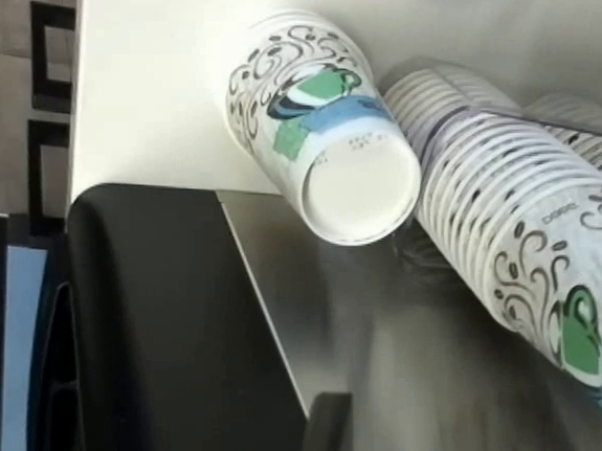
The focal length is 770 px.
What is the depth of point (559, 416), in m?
0.414
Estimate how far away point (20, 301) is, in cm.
133.9
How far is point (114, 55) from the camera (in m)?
0.415
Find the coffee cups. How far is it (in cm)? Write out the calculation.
Location: (321, 121)
Endpoints: (267, 177), (374, 86)
Span in pixels = √((374 - 267)² + (177 - 86)²) = 140 px
Actual span ≈ 6.8 cm
Depth = focal length × actual span / span in pixels = 770 × 6.8 / 140 = 37.4 cm
